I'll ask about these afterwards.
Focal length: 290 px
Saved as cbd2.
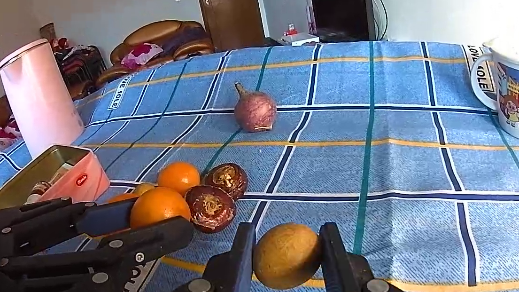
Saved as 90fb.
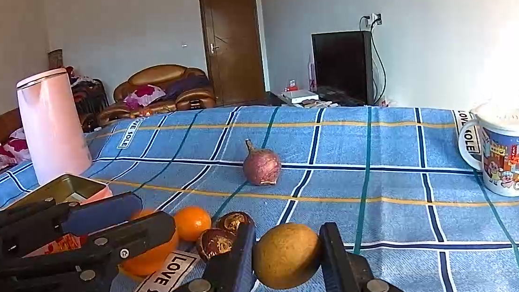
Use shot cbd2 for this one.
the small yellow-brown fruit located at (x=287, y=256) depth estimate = 4.0 inches
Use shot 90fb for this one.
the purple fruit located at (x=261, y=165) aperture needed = 1.9 inches
